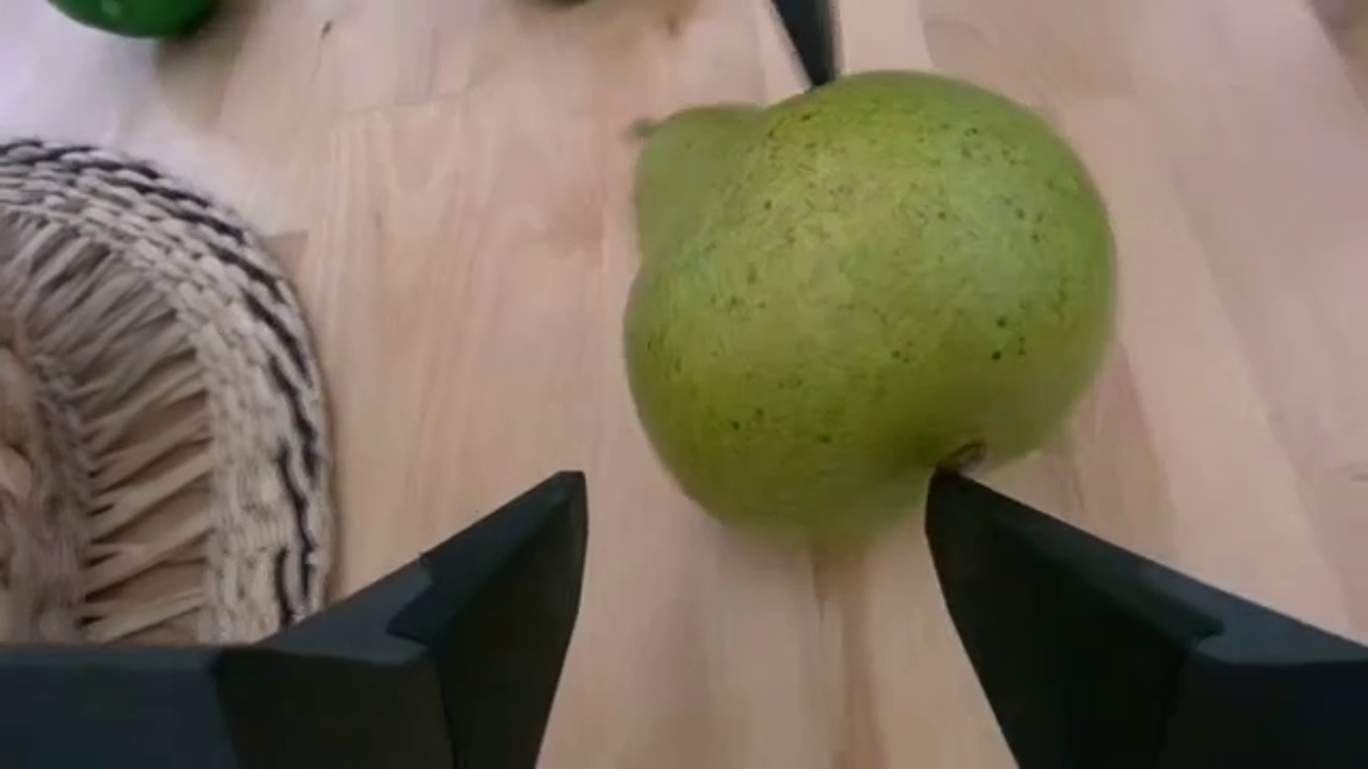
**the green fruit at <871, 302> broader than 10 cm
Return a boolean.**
False

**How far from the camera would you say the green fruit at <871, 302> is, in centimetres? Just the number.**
9

